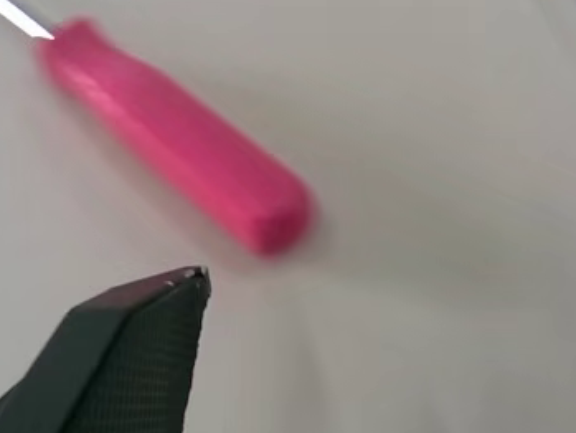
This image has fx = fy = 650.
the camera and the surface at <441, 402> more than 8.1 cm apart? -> Yes
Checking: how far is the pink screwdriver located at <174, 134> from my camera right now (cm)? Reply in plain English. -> 17 cm, roughly.
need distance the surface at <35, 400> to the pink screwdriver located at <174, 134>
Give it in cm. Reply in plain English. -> roughly 11 cm
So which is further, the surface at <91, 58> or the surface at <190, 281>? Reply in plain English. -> The surface at <91, 58> lies farther out.
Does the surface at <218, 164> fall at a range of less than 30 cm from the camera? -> Yes
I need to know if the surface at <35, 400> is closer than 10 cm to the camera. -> Yes
